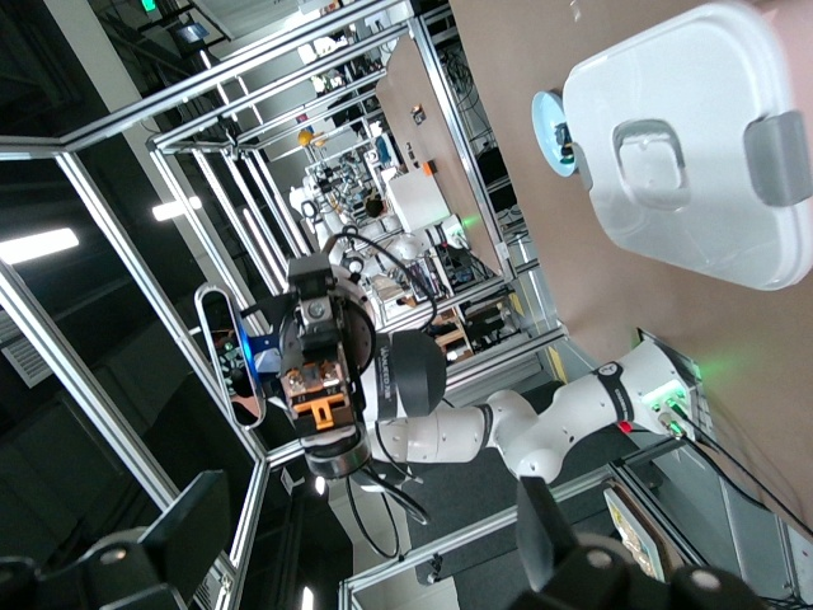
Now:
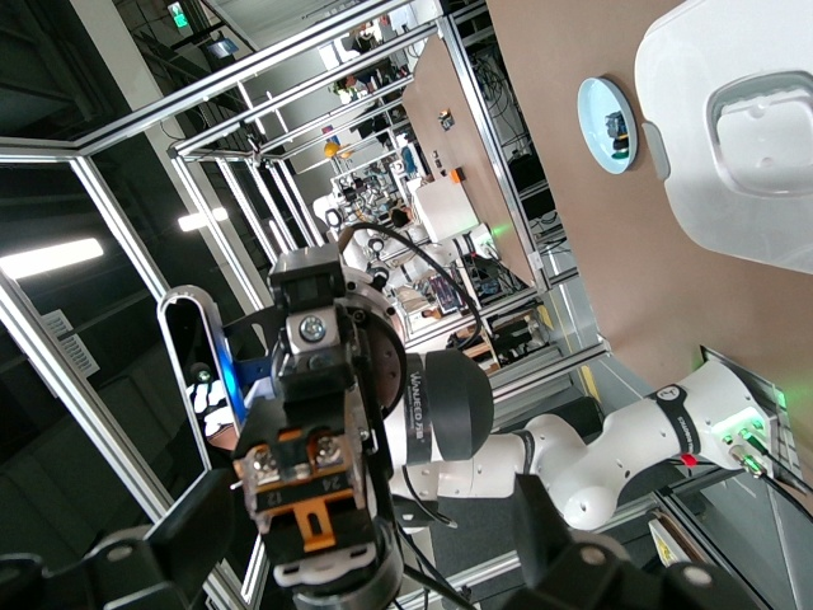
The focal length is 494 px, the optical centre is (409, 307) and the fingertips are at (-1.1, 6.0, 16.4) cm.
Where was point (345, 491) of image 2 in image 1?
[339, 395]
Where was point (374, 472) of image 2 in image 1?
[354, 402]
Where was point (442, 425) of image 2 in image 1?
[405, 387]
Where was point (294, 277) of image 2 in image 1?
[303, 278]
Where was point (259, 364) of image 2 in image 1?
[266, 338]
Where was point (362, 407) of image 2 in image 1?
[345, 363]
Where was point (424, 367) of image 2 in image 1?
[391, 343]
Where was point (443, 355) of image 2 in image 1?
[408, 334]
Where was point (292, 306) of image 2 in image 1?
[302, 296]
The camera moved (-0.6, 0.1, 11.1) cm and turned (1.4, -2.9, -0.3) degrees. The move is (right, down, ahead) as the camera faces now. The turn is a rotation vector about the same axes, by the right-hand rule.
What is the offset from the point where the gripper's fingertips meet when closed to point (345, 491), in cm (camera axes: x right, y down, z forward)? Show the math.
Match in image 1: (339, 395)
Lens distortion: small
Without the rotation = (339, 395) rotated by (-1.4, 2.9, 0.3) degrees = (364, 407)
Shift in y = 407 - 491 = -84 px
Pixels from centre = 407 - 307 = 100 px
Depth = (focal length * move down - pixels from centre * move ahead) / shift = (494 * 0.1 - 100 * 11.1) / (-84) = (49.4 - 1110) / (-84) = -1060.6 / (-84) = 12.6 cm
Right of the camera = (x - centre x) * depth / focal length = (345 - 409) * 12.6 / 494 = -1.6 cm
Down from the camera = (y - centre y) * depth / focal length = (491 - 307) * 12.6 / 494 = 4.7 cm
Offset = (right, down, depth) - fingertips = (-1.6, 4.7, 12.6) - (-1.1, 6.0, 16.4) = (-0.5, -1.3, -3.8) cm
Would the fingertips close on that exact spot? maybe
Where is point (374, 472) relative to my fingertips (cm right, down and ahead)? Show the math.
Match in image 1: (354, 402)
Lens distortion: small
Without the rotation = (354, 402) rotated by (-1.4, 2.9, 0.3) degrees = (378, 414)
Shift in y = 414 - 472 = -58 px
Pixels from centre = 414 - 307 = 107 px
Depth = (focal length * move down - pixels from centre * move ahead) / shift = (494 * 0.1 - 107 * 11.1) / (-58) = (49.4 - 1187.7) / (-58) = -1138.3 / (-58) = 19.6 cm
Right of the camera = (x - centre x) * depth / focal length = (374 - 409) * 19.6 / 494 = -1.4 cm
Down from the camera = (y - centre y) * depth / focal length = (472 - 307) * 19.6 / 494 = 6.5 cm
Offset = (right, down, depth) - fingertips = (-1.4, 6.5, 19.6) - (-1.1, 6.0, 16.4) = (-0.3, 0.5, 3.2) cm
Would the fingertips close on that exact spot? no
